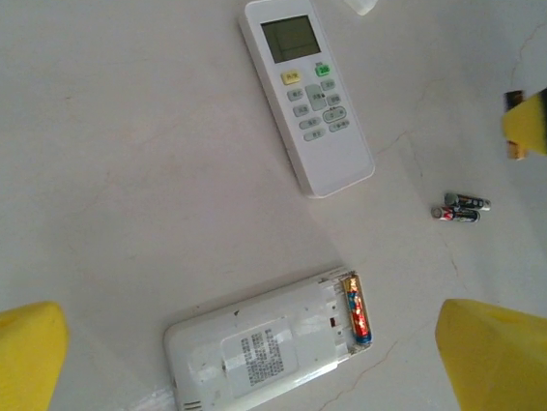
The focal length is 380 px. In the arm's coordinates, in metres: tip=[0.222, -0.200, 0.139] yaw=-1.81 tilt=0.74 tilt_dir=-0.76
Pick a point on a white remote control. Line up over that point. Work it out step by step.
White remote control: pixel (269, 347)
Spot straight below the gripper: (156, 281)
Error right in the picture ≈ 0.059 m
Error up in the picture ≈ -0.037 m
Picture right, in the arm's axes = (cos(yaw), sin(yaw)) = (cos(-1.81), sin(-1.81)) = (-0.237, -0.972)
Picture up, in the arm's axes = (-sin(yaw), cos(yaw)) = (0.972, -0.237)
Move = error right × picture right + error up × picture up = 0.059 × (-0.237, -0.972) + (-0.037) × (0.972, -0.237) = (-0.050, -0.049) m
Target = tip + move = (0.222, -0.200) + (-0.050, -0.049) = (0.172, -0.249) m
Length of the move = √((-0.050)² + (-0.049)²) = 0.070 m
Already lined up (within 0.02 m)? 0.070 ≥ 0.02, so no
